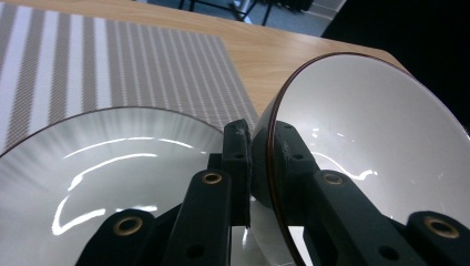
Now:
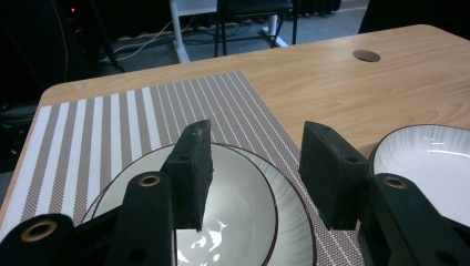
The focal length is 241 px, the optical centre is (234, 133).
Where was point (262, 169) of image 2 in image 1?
hidden
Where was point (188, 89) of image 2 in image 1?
[157, 39]
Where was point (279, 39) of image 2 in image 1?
[248, 19]
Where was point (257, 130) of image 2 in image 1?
[230, 110]
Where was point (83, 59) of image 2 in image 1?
out of view
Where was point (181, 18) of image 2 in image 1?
out of view
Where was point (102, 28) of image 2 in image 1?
out of view
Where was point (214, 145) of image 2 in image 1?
[198, 121]
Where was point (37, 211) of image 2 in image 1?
out of view
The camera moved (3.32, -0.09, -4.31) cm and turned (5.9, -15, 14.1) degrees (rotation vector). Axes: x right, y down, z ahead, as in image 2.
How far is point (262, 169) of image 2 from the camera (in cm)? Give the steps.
Same point in image 1: hidden, so can't triangulate
Depth ≈ 23.2 cm
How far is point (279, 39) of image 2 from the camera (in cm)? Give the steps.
Same point in image 1: (248, 19)
Lens distortion: small
With the camera's turn undone = (248, 19) rotated by (-5.9, 15, -14.1) degrees = (285, 37)
Disparity in x = 285 − 279 = 6 px, too small to triangulate
Depth ≈ 183.0 cm
